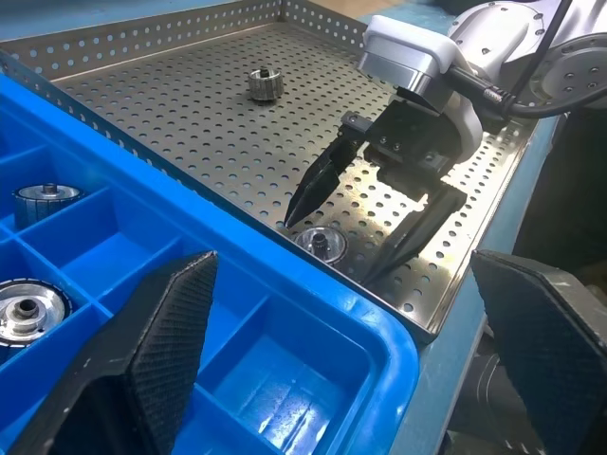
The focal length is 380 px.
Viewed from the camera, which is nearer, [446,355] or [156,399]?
[156,399]

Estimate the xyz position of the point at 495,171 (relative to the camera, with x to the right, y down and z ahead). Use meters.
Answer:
(0.195, -0.062, 0.373)

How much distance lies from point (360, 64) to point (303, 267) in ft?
0.370

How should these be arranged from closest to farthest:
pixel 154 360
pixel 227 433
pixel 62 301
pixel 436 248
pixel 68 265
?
1. pixel 154 360
2. pixel 227 433
3. pixel 62 301
4. pixel 68 265
5. pixel 436 248

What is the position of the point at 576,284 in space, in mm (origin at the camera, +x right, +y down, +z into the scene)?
(55, 11, 74)

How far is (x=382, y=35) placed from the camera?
179mm

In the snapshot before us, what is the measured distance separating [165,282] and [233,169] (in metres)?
0.237

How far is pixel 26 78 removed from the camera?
29.6 cm

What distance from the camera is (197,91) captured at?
15.20 inches

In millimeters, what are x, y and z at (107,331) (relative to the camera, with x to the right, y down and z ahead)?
(-35, 18, 65)

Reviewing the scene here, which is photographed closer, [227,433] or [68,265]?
[227,433]

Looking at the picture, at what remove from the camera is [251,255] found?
16.6 cm

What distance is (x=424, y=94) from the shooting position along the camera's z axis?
0.182 m

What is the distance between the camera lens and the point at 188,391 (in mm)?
79

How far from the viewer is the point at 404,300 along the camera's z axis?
240mm

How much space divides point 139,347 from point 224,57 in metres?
0.465

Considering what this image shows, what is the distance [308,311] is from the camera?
6.53 inches

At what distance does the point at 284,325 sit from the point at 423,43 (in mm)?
151

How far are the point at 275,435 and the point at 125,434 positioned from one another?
0.123m

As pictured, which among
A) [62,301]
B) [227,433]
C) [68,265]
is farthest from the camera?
[68,265]

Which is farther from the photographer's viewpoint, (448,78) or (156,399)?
(448,78)

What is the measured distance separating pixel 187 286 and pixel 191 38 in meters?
0.472

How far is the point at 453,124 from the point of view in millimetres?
219
